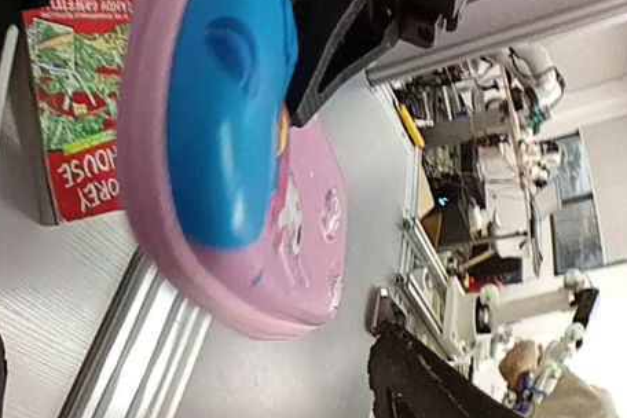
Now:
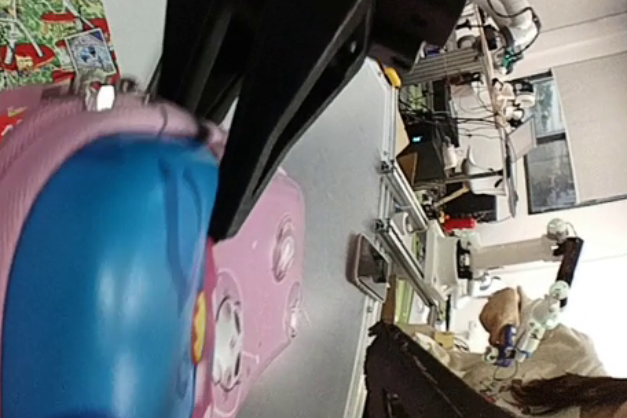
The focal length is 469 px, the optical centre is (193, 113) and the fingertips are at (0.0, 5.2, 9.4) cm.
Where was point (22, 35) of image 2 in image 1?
[79, 85]
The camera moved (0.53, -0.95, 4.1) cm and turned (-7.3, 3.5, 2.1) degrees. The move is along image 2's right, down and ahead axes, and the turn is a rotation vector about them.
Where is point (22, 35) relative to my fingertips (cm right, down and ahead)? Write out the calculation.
Match in image 1: (79, 85)
Lens distortion: too large to triangulate
Estimated depth: about 31.0 cm
Right of the camera: about -11.9 cm
Down from the camera: about -5.5 cm
From the fingertips = (right, down, depth) - fingertips = (-11.9, -5.5, 31.0) - (0.0, 5.2, 9.4) = (-11.9, -10.7, 21.6) cm
Would the fingertips close on that exact spot? no
